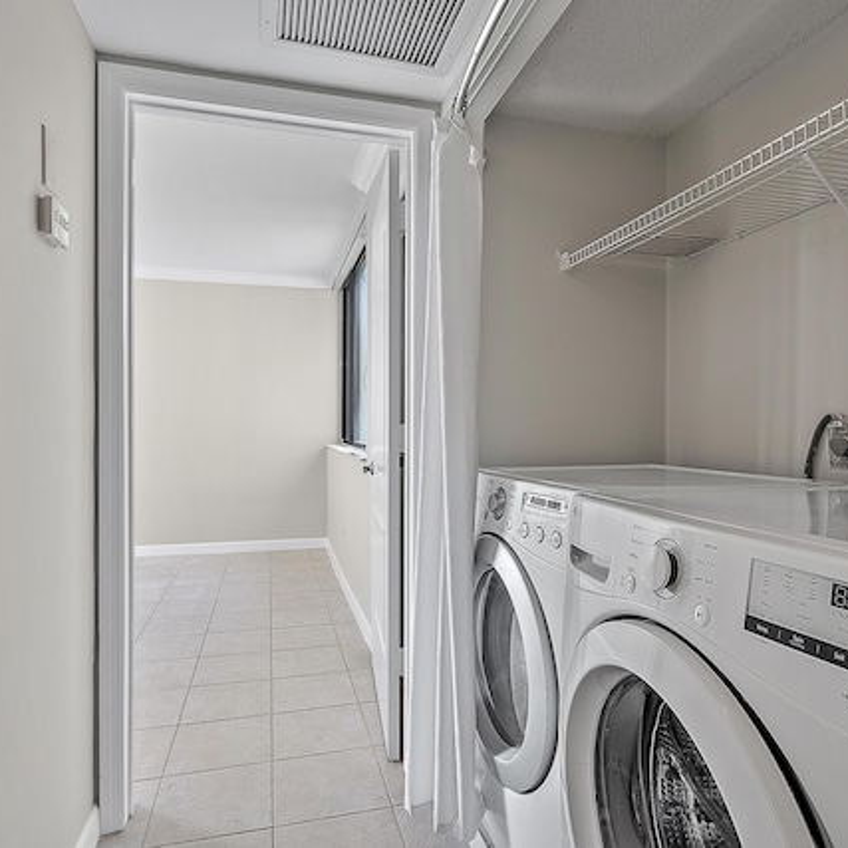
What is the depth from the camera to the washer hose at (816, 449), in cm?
149.7
